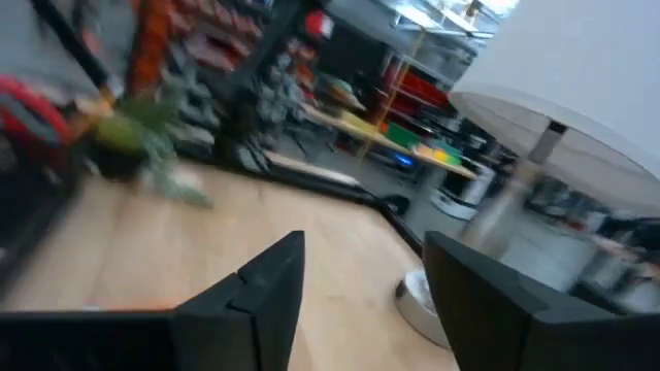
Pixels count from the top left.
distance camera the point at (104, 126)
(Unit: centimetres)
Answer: 40.1 centimetres, roughly.
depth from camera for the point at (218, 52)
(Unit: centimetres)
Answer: 195.0 centimetres from the camera.
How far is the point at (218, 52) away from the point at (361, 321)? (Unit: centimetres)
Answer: Roughly 195.9 centimetres.
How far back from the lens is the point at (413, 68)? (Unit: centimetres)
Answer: About 452.9 centimetres.
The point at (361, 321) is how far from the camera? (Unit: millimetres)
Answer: Approximately 391 millimetres.
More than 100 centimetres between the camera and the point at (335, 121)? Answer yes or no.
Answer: Yes
